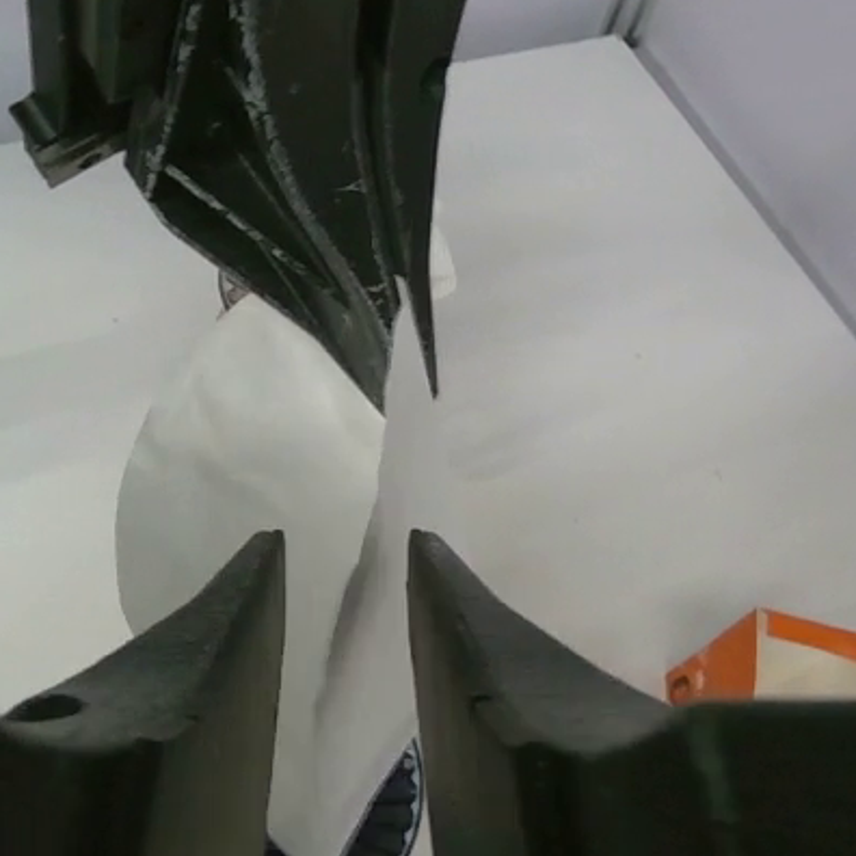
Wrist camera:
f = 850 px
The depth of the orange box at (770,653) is 39.0 cm.
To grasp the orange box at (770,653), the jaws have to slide right.
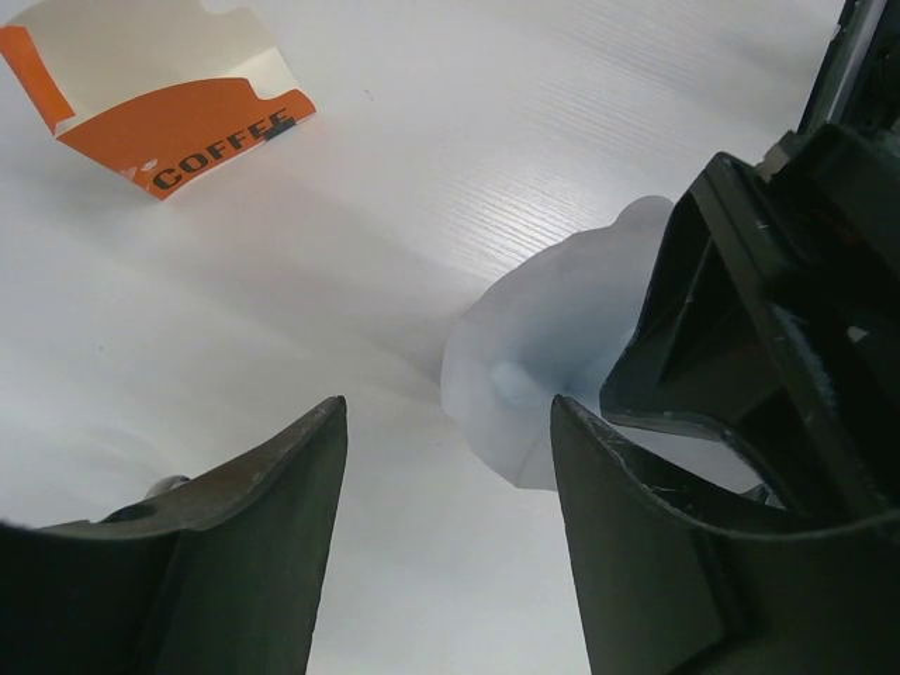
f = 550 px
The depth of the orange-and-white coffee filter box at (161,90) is 26.9 cm.
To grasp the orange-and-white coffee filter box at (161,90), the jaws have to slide left.
